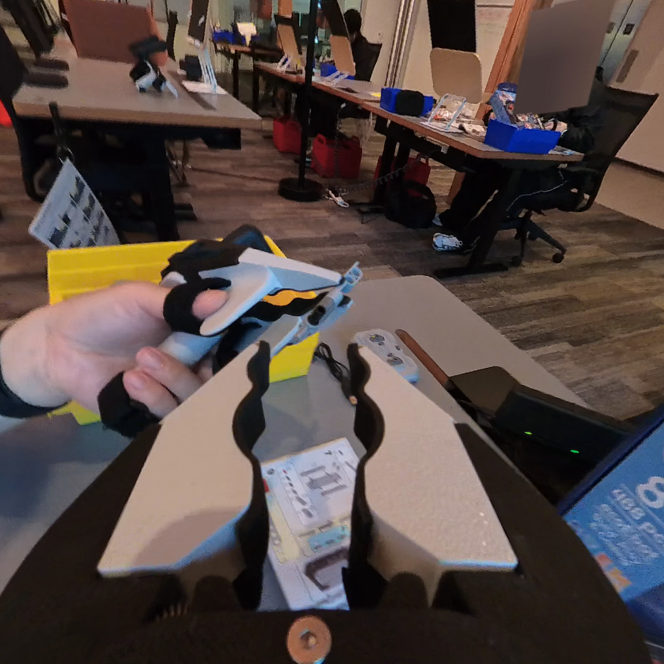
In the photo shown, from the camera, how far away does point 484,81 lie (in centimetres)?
534.6

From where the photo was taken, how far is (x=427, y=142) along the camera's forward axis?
8.005ft

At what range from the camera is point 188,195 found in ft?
9.759

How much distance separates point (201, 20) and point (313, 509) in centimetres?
192.6

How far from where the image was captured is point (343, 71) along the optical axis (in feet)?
10.692

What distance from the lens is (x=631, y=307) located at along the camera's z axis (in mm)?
2483

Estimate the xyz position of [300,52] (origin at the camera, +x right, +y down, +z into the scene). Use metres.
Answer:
(-0.334, -2.642, 4.020)

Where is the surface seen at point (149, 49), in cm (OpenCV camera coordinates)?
(-67.6, -101.1, 149.6)

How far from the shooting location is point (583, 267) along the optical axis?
9.553 ft

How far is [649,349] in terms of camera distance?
2.096 m

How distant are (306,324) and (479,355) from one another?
437 mm

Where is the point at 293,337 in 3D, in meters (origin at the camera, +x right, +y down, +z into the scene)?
(-0.024, 0.006, 0.227)

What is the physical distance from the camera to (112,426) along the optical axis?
20.9 cm

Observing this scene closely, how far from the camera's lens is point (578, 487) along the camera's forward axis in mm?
266

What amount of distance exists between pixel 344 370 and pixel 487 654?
0.462 m
